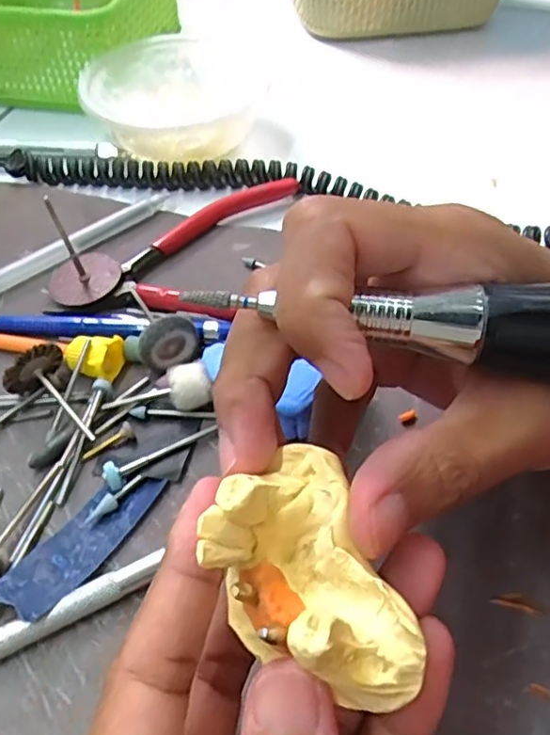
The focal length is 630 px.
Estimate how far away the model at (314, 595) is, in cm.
13.4
